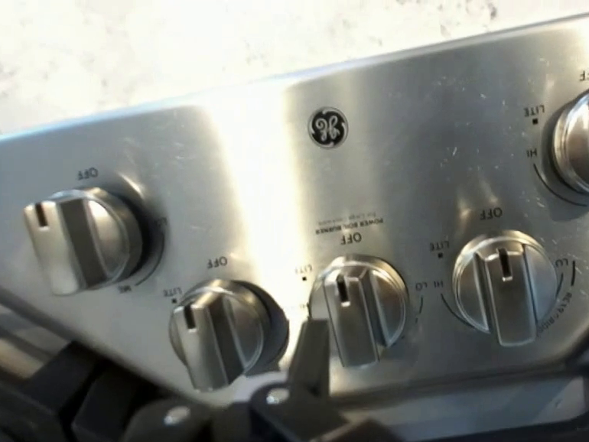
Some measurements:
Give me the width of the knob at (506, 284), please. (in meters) 0.041
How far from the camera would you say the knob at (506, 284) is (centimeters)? 21.5
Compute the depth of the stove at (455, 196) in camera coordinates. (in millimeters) 243
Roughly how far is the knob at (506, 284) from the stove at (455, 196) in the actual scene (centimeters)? 4.9
